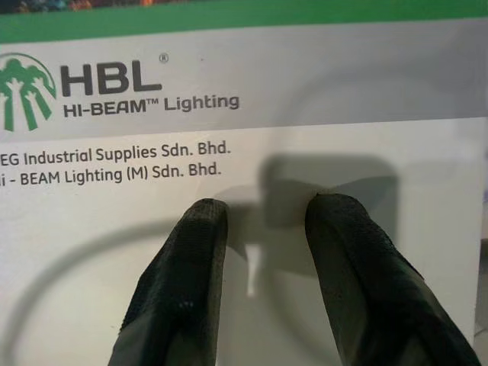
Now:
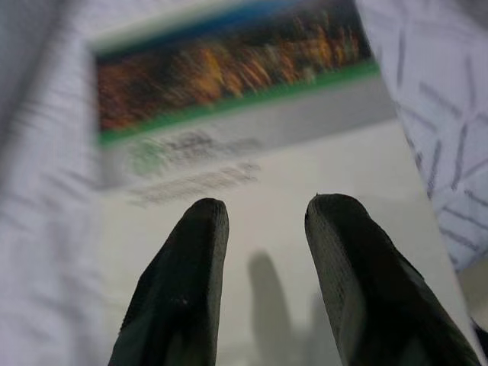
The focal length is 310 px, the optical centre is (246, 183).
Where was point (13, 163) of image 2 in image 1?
out of view
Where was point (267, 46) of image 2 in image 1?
out of view
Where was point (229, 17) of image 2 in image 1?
out of view
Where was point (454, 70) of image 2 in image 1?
out of view
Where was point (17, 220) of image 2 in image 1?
out of view
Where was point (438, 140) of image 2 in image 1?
out of view
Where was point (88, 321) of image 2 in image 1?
out of view
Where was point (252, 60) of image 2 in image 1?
out of view
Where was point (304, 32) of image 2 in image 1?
out of view
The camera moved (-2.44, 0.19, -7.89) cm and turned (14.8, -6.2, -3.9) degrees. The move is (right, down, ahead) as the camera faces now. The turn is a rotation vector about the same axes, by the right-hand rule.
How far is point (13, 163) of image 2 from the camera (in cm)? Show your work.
In image 1: out of view, so can't triangulate
Estimated depth ≈ 20.0 cm
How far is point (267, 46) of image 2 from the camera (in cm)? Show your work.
In image 1: out of view, so can't triangulate
Estimated depth ≈ 18.8 cm
